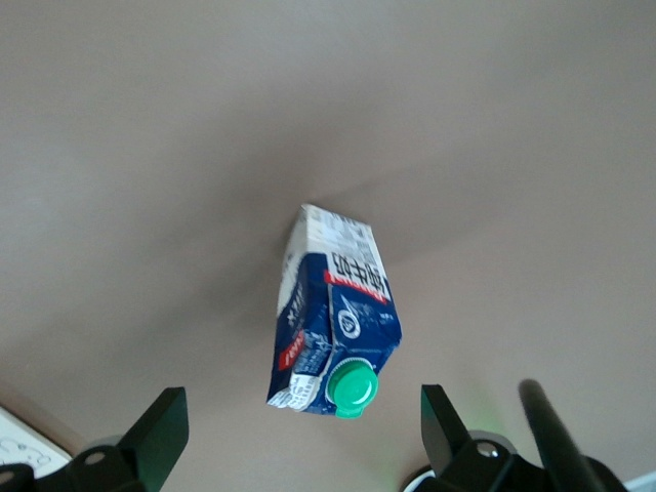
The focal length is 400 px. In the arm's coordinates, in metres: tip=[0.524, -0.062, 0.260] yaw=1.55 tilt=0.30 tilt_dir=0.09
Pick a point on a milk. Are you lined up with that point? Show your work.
Milk: pixel (342, 308)
Spot straight below the gripper: (308, 204)
Gap right in the picture ~ 0.022 m
Gap up in the picture ~ -0.017 m
Picture right, in the arm's axes = (cos(yaw), sin(yaw)) = (cos(1.55), sin(1.55)) = (0.021, 1.000)
Picture up, in the arm's axes = (-sin(yaw), cos(yaw)) = (-1.000, 0.021)
Move = gap right * picture right + gap up * picture up = 0.022 * (0.021, 1.000) + (-0.017) * (-1.000, 0.021) = (0.017, 0.022) m
Target = tip + move = (0.524, -0.062) + (0.017, 0.022) = (0.541, -0.040) m
Length of the move = sqrt(0.017**2 + 0.022**2) = 0.028 m
Lined up (within 0.02 m)? 0.028 >= 0.02, so no
